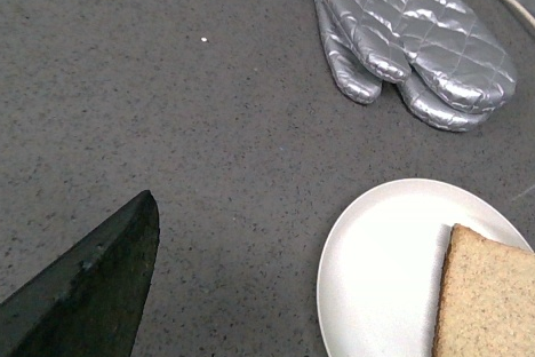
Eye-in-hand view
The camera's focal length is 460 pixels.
Q: how much to nudge the hand left or right for the plate seen at (x=385, y=245)
A) left: 5.4 centimetres
B) right: 5.4 centimetres
A: B
Q: From the wrist camera's point of view, how high or low is the plate seen at (x=385, y=245) relative to the gripper's aim?
A) up: 18.5 centimetres
B) down: 18.5 centimetres
A: B
Q: To get my fingers lined up with the bread seen at (x=508, y=331), which way and how far do I move sideways?
A) left: 13.3 centimetres
B) right: 13.3 centimetres
A: B
Q: Along the tool's pointing axis, how far past the tip is the bread seen at (x=508, y=331)?
A) 16.6 centimetres
B) 11.8 centimetres
A: B
Q: what's the forward distance to the plate seen at (x=385, y=245) from the fingertips along the approach axis
A) 4.4 centimetres
B) 2.3 centimetres
C) 17.0 centimetres
D) 8.7 centimetres
A: C
